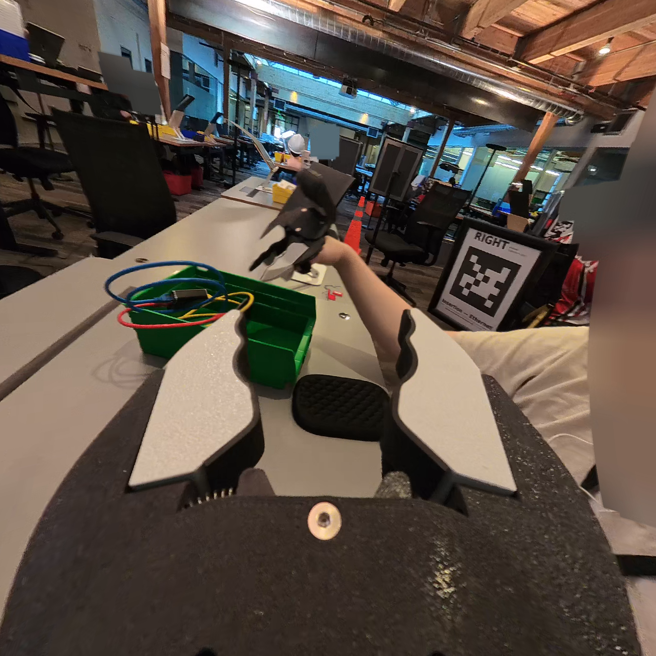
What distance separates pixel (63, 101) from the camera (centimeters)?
408.2 centimeters
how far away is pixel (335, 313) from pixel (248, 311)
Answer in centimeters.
25.8 centimeters
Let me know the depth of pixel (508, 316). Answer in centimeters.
72.7 centimeters
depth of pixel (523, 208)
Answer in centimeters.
278.5 centimeters
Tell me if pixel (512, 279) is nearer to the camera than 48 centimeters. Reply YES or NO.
NO
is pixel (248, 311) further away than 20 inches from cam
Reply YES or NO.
YES
